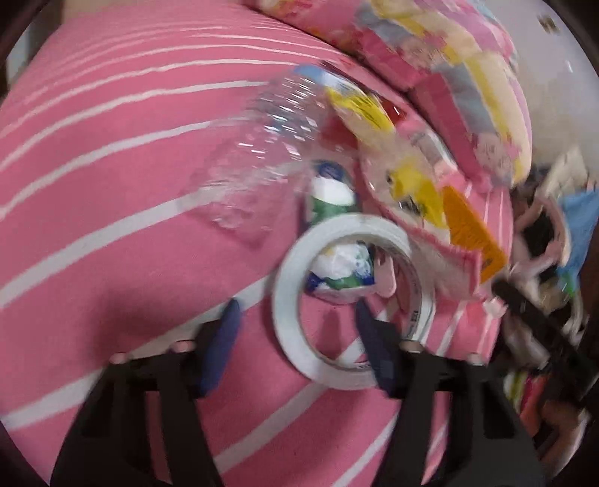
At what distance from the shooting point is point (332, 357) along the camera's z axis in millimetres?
122

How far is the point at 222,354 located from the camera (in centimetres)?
8.2

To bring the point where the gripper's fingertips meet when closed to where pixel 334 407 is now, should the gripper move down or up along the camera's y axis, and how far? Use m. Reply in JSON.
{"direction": "down", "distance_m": 0.059}

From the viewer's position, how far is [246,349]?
106mm

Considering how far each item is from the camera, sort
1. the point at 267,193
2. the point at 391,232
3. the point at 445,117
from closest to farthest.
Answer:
the point at 391,232 < the point at 267,193 < the point at 445,117

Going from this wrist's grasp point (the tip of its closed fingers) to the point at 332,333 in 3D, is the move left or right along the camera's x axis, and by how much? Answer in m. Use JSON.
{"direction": "right", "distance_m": 0.021}

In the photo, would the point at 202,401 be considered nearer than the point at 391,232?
Yes

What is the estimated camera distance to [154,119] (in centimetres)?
13.6

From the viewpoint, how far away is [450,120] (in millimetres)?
378

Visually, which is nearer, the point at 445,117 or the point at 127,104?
the point at 127,104

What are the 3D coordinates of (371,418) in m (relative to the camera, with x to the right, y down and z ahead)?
(0.047, 0.111, 0.109)

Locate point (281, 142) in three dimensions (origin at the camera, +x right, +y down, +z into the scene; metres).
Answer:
(-0.013, -0.085, 0.179)

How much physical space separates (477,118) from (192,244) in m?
0.55

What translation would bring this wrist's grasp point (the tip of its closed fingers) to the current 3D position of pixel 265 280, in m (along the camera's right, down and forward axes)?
(-0.017, -0.014, -0.004)

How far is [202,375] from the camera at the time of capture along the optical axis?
0.205 ft

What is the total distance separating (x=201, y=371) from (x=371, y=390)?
108 mm

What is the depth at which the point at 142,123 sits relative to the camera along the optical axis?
0.13m

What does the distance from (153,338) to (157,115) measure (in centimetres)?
16.3

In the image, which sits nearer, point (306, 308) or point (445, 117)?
point (306, 308)

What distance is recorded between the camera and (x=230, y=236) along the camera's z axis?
0.420 feet

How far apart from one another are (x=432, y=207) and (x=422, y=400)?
0.462 ft

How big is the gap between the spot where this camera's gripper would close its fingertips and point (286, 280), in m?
0.02

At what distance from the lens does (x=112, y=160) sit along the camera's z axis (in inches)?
4.30

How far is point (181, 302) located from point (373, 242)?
11.1cm

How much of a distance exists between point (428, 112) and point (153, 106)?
568 millimetres

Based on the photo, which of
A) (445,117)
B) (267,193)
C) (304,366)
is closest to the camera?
(304,366)

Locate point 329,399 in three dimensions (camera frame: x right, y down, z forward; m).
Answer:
(0.018, 0.088, 0.108)
